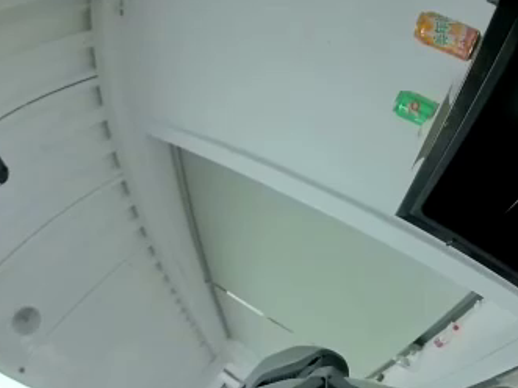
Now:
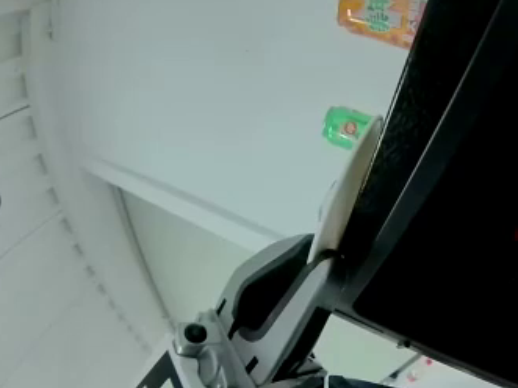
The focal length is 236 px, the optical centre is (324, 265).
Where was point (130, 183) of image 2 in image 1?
[202, 147]
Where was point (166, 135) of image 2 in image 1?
[247, 105]
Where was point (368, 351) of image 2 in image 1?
[401, 313]
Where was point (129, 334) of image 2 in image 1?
[171, 295]
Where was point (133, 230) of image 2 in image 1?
[190, 195]
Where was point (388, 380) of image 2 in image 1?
[414, 350]
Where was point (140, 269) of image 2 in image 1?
[189, 233]
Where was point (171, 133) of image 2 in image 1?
[252, 104]
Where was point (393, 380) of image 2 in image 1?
[419, 350]
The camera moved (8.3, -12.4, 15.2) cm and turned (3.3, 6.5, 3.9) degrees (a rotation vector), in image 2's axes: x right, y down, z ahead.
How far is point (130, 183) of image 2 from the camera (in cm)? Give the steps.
In image 1: (202, 147)
Lens distortion: too large to triangulate
Depth by eye ≈ 81.6 cm
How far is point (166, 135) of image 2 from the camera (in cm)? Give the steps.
In image 1: (247, 105)
Lens distortion: too large to triangulate
Depth by eye ≈ 62.1 cm
